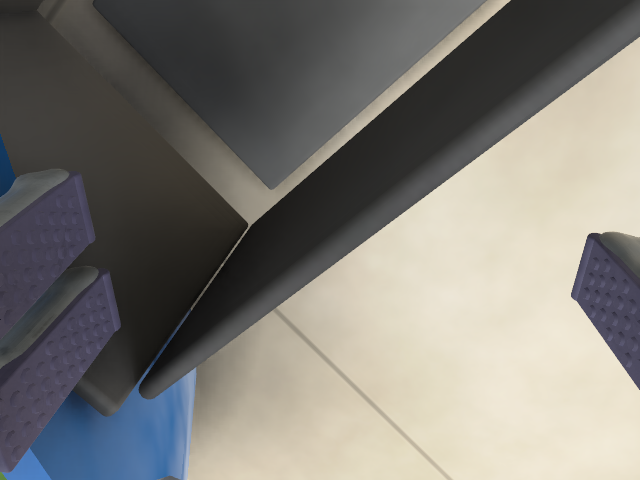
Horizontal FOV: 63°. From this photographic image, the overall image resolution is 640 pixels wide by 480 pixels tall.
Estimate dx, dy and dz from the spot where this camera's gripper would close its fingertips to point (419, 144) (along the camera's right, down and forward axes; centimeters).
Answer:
(1.9, -2.6, -1.4)

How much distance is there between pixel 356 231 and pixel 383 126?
0.248 feet

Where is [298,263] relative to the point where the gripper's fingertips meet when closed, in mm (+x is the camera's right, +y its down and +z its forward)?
(-9, 1, -14)

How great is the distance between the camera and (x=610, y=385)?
1.042 ft

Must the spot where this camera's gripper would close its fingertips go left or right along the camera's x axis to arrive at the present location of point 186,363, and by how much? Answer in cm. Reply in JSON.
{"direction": "left", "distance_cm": 3.9}

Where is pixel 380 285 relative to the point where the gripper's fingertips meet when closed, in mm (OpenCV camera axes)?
(32, 23, 182)

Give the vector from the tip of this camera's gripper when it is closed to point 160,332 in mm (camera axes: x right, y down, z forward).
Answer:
(-54, 24, 31)

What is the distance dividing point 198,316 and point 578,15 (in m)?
0.124

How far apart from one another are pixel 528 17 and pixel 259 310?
10.3cm

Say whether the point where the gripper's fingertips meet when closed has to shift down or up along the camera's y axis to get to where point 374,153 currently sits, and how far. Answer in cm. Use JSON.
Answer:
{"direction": "up", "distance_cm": 2.9}

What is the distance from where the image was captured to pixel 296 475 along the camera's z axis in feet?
1.316

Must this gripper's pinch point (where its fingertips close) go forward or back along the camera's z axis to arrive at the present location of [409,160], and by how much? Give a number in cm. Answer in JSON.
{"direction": "back", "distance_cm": 1.8}

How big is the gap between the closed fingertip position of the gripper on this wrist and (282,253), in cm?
1.5

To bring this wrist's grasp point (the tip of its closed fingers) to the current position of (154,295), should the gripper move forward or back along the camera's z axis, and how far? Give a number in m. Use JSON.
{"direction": "forward", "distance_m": 0.039}

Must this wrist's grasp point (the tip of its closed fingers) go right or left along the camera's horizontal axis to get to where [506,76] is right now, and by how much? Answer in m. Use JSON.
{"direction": "right", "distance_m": 0.034}

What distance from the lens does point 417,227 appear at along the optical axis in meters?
0.294

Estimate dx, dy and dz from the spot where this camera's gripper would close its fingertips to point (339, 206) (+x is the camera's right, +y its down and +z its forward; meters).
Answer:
(0.001, -0.013, -0.002)

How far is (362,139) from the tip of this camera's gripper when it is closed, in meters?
0.070

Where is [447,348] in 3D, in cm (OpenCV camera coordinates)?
(7.9, 6.7, 32.6)

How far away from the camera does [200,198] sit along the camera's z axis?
22.4 centimetres
